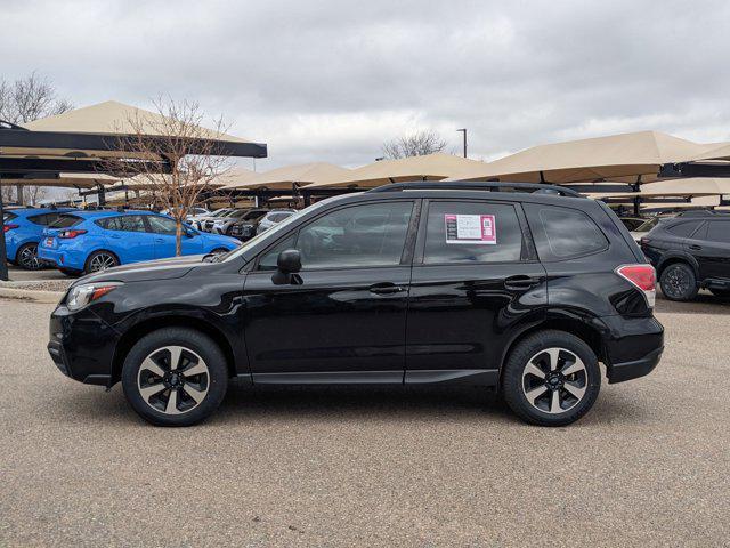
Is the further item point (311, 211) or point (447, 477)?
point (311, 211)

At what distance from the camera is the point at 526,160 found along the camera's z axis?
1831 cm

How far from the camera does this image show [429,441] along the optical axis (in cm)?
443

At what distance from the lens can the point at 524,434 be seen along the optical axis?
15.0 feet

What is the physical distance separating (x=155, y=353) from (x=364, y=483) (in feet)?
5.71

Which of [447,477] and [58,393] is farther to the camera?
[58,393]

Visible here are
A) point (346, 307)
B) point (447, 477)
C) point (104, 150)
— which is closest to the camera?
point (447, 477)

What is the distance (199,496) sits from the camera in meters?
3.54

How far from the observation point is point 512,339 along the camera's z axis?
15.4ft

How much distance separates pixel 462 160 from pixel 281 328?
18158mm

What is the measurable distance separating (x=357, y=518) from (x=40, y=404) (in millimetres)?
3068

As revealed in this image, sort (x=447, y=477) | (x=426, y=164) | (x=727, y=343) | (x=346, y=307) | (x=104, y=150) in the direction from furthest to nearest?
1. (x=426, y=164)
2. (x=104, y=150)
3. (x=727, y=343)
4. (x=346, y=307)
5. (x=447, y=477)

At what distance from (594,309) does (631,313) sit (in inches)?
11.4

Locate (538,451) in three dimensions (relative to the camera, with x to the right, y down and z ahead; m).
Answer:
(1.11, 1.13, 4.25)

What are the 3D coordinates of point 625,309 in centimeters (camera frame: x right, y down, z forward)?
(186, 26, 477)

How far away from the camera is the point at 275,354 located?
4594mm

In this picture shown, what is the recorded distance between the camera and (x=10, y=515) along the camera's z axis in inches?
129

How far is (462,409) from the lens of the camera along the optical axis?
203 inches

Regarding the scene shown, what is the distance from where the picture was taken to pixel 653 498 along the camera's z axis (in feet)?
11.6

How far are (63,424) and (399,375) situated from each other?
94.1 inches

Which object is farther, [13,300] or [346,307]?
[13,300]

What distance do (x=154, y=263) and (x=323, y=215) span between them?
1.46 m

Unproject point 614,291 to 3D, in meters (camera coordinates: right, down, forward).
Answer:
(1.77, 0.13, 4.76)
